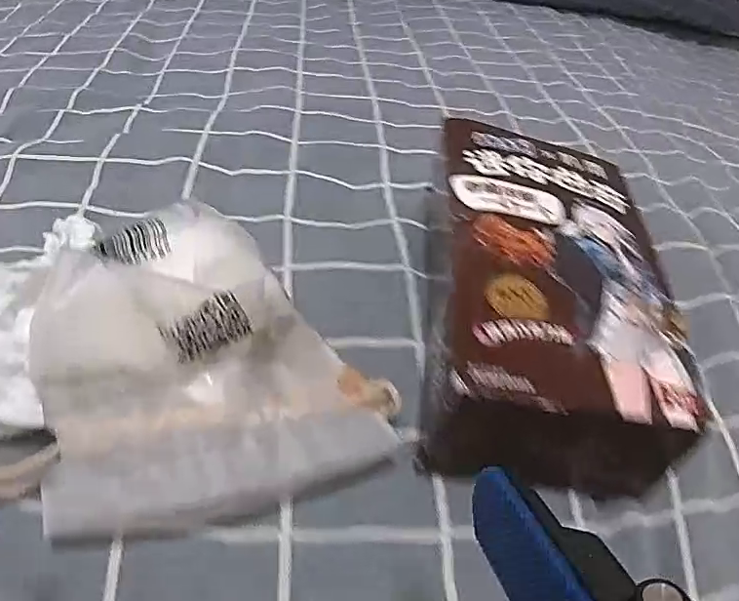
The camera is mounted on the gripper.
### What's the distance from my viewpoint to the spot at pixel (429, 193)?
302 mm

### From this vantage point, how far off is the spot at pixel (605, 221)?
227 mm

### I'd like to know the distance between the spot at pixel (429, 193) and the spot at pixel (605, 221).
101 mm

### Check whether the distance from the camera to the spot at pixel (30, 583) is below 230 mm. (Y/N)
Y

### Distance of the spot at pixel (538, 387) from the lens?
163 mm

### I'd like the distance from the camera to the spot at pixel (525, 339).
174 mm

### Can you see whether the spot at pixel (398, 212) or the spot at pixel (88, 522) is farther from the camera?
The spot at pixel (398, 212)

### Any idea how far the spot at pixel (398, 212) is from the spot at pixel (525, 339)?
128 mm

